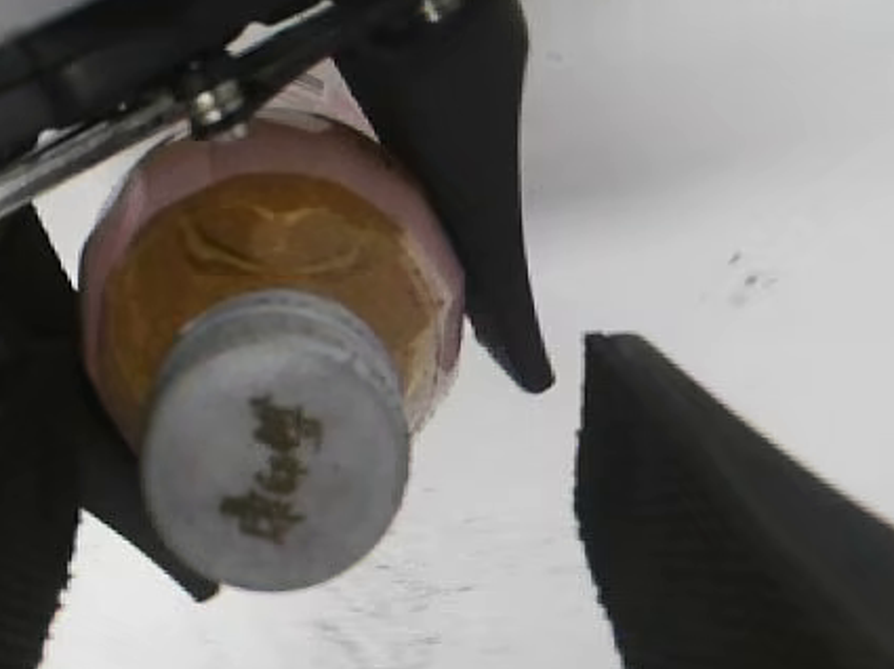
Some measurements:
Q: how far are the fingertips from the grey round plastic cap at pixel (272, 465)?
19 millimeters
